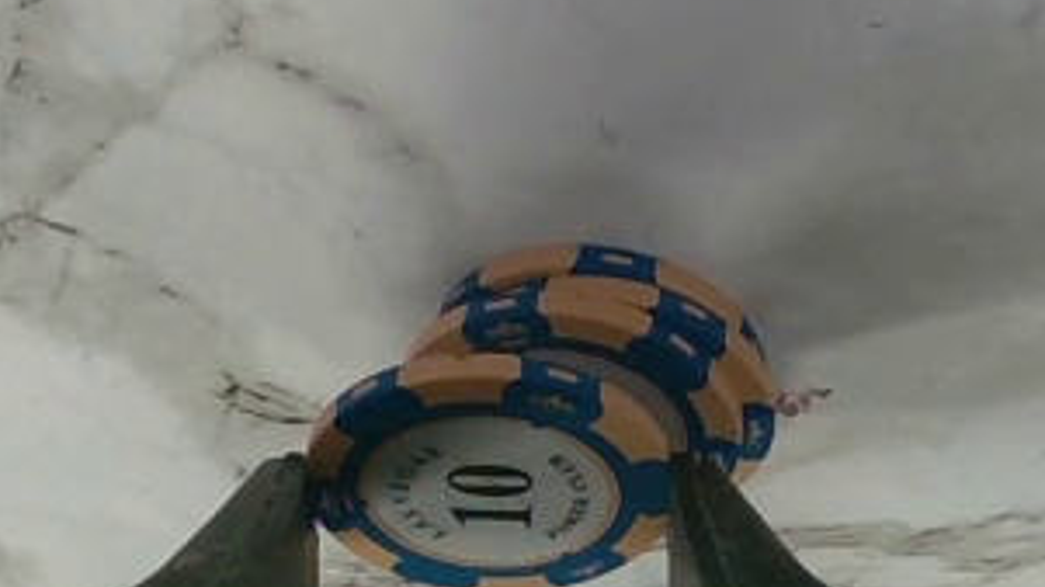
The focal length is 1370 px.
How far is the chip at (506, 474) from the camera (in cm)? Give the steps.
Real size ≈ 3.7 cm
Edges: (310, 474), (668, 474)
Size in pixels = 668 − 310 = 358 px
Distance from the camera = focal length × real size ÷ size in pixels = 1370 × 3.7 ÷ 358 = 14.2 cm
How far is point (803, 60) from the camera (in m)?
0.127
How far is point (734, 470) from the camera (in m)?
0.153
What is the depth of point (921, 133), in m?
0.131
